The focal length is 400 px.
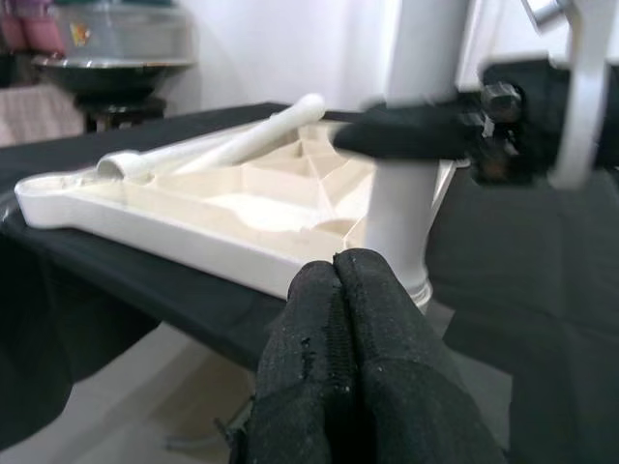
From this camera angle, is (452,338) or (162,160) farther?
(162,160)

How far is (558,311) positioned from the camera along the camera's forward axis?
271 millimetres

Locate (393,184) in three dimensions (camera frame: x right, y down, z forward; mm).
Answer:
(44, -26, 211)

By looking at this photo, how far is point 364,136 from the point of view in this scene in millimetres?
189

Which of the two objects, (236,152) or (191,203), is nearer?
(191,203)

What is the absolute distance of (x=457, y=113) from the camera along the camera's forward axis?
0.180 m

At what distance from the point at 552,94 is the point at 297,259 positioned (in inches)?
6.24

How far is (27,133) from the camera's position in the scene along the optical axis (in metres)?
1.021

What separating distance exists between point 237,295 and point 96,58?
3.007 feet

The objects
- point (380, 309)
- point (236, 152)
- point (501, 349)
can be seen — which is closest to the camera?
point (380, 309)

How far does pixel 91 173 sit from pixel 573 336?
1.310ft

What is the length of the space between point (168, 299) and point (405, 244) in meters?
0.163

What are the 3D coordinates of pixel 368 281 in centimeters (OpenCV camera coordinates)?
(1.1, 1.0, 7.7)

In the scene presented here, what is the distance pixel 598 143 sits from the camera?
153 mm

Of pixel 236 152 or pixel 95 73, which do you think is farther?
pixel 95 73

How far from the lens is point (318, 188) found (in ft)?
1.233

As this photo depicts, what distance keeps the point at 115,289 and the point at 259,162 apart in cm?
20.8

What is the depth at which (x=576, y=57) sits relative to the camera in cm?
15.0

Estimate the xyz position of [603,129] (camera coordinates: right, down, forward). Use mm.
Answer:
(115, -40, 151)

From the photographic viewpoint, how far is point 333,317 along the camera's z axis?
0.068 m

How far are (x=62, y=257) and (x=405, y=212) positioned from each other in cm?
27.6

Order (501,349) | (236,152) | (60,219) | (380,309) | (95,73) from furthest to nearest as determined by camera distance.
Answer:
(95,73) > (236,152) > (60,219) > (501,349) > (380,309)

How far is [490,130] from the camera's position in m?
0.173
